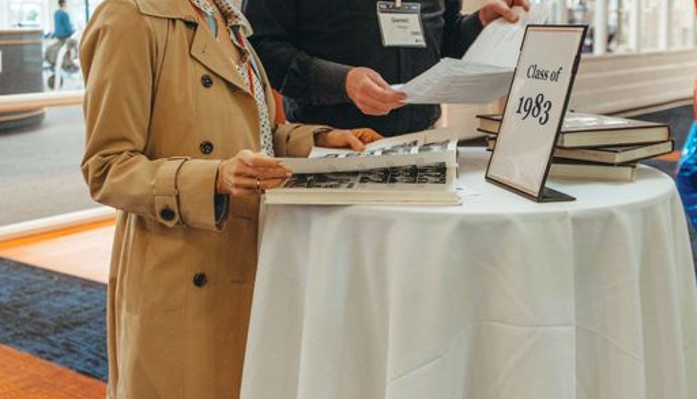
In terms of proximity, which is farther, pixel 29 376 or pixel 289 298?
pixel 29 376

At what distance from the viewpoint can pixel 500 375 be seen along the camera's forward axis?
131 cm

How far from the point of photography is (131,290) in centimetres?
153

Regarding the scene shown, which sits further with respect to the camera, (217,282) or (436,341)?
(217,282)

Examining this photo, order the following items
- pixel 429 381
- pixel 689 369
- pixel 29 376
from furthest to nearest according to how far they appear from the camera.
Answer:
pixel 29 376
pixel 689 369
pixel 429 381

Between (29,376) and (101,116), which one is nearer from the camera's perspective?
(101,116)

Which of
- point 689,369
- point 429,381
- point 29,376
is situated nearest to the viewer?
point 429,381

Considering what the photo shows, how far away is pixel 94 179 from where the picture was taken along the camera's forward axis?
1.43 meters

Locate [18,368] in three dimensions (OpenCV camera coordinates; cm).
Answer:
(-113, 57, 322)

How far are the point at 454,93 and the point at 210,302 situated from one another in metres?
0.54

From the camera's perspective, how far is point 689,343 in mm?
1534

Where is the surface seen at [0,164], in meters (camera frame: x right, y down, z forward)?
(-2.87, -0.30, 7.61)

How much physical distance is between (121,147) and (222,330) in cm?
36

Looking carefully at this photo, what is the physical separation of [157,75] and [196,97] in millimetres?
73

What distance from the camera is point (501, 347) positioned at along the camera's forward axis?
1305 millimetres

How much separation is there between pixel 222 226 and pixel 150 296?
19cm

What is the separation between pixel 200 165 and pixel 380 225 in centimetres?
29

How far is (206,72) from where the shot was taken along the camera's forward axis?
1.51 m

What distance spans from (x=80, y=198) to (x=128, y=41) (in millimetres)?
4891

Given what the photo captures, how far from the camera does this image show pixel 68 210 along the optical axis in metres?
5.86

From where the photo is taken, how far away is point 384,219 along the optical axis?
4.28 ft

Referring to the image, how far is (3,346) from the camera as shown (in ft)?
11.3

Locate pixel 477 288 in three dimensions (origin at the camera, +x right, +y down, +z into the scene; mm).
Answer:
(184, 125, 1301)
